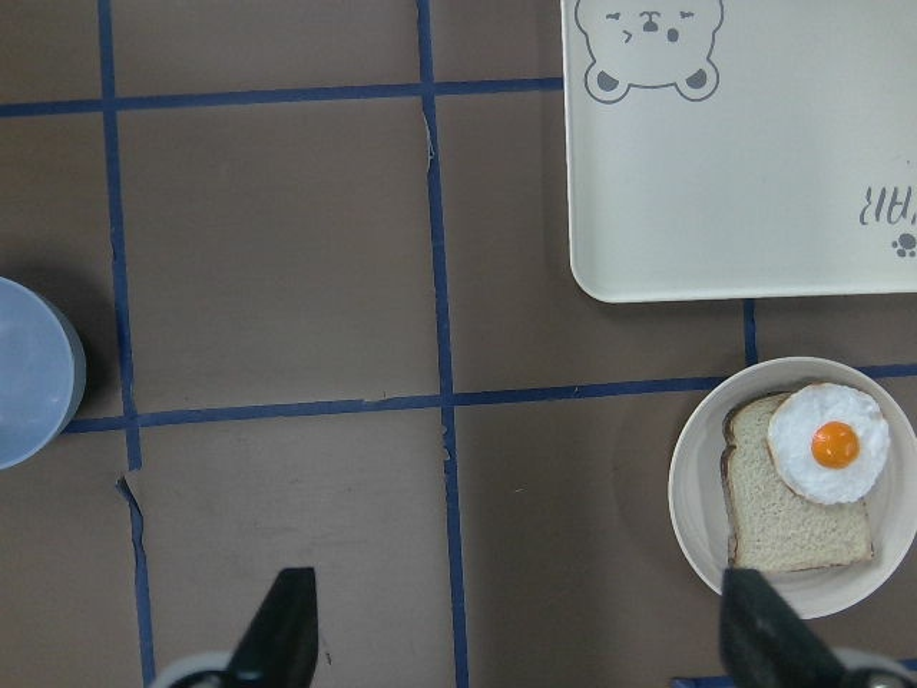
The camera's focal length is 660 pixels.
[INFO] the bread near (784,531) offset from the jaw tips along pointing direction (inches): 13.2
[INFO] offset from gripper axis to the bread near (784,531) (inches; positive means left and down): -9.1, 4.8
